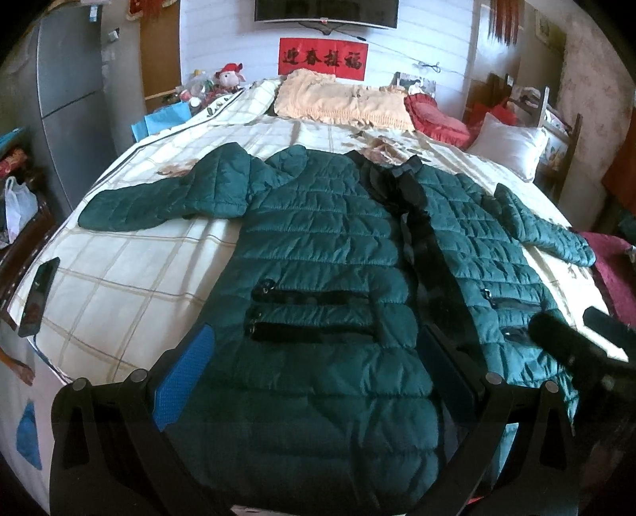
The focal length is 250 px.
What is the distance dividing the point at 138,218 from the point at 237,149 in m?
0.203

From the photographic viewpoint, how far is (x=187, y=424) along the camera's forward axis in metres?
0.131

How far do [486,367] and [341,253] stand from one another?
19.2 centimetres

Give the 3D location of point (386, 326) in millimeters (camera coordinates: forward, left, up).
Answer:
(197, -62, -56)

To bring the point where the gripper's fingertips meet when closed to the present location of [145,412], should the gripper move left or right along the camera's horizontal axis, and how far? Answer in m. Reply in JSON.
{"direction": "left", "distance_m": 0.048}

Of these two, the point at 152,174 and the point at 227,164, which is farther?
the point at 152,174

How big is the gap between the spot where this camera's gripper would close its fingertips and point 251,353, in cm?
8.2

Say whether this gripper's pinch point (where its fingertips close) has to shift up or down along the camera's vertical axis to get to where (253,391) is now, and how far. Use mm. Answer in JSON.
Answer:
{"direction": "down", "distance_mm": 60}

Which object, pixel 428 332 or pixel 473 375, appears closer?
pixel 473 375

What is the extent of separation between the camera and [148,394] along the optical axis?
5.5 cm

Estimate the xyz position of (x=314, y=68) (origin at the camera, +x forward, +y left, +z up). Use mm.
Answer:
(1069, 1, 1083)

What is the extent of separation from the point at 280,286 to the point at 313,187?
19.0 centimetres

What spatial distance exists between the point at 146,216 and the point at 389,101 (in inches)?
46.16

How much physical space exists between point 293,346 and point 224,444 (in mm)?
97

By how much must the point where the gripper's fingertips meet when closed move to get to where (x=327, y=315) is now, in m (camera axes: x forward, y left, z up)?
(0.081, -0.012, -0.014)

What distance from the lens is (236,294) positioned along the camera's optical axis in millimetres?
224

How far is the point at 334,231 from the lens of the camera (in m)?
0.294

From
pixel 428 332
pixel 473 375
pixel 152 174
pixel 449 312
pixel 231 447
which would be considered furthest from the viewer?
pixel 152 174

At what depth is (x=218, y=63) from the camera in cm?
101.8

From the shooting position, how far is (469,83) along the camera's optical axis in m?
0.951

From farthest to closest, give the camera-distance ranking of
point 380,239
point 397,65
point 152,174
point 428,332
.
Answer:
point 397,65 → point 152,174 → point 380,239 → point 428,332

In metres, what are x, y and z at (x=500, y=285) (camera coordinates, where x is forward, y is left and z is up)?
(0.243, -0.235, -0.032)

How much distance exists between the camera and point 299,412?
0.143 m

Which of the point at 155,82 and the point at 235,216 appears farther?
the point at 155,82

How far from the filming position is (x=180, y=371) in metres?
0.072

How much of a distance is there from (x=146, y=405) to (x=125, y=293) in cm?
26.7

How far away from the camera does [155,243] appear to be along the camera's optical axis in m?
0.307
